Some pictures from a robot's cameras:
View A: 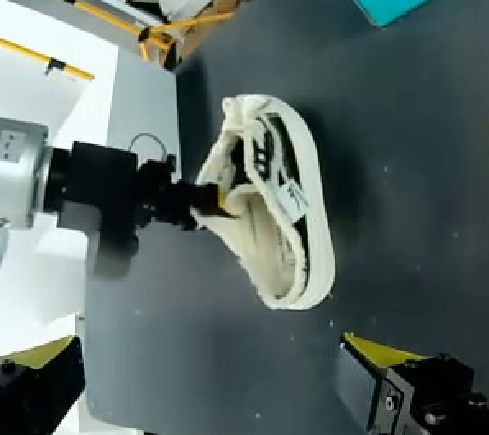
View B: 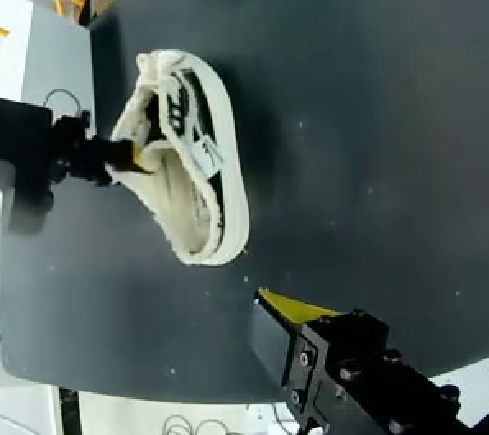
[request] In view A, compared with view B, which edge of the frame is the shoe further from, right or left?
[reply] left
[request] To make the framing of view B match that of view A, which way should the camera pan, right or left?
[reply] left
